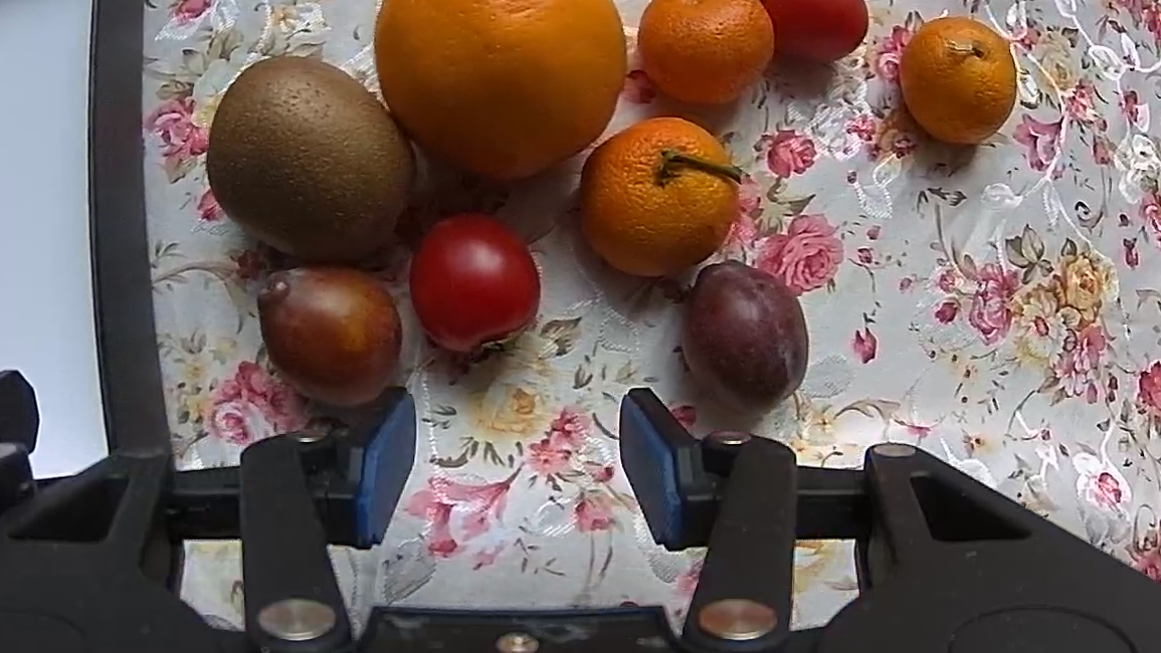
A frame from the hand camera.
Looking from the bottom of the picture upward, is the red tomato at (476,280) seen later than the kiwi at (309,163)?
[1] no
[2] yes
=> 1
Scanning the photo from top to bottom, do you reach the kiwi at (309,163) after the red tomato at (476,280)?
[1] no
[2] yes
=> 1
